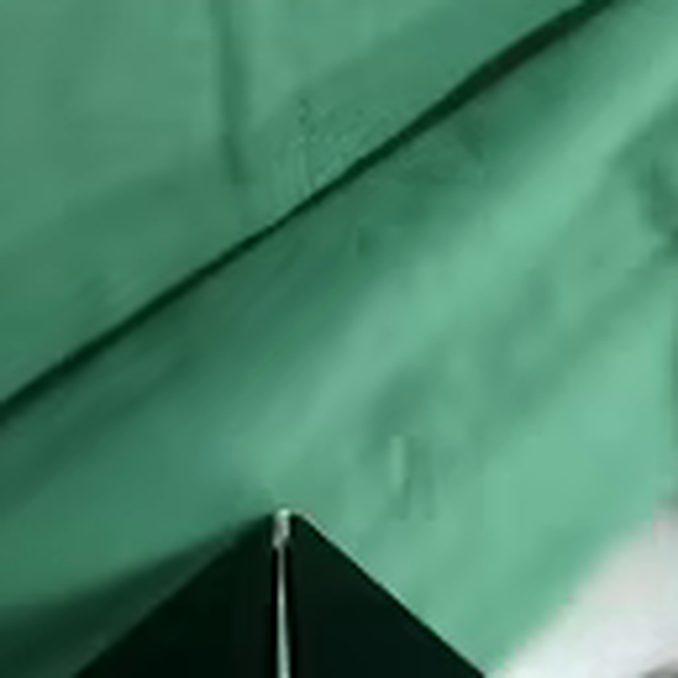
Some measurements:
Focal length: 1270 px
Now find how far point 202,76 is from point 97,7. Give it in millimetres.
roughly 19 mm
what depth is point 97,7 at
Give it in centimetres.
roughly 15.2 cm
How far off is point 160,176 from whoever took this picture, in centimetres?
roughly 16.7 cm
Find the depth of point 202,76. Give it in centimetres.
roughly 16.6 cm
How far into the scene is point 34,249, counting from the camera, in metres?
roughly 0.157 m
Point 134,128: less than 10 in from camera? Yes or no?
yes
